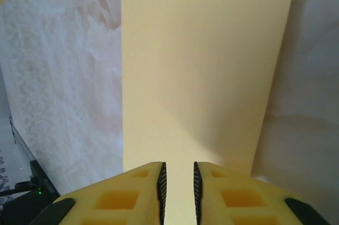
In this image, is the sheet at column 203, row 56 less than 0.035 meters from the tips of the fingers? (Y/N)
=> N
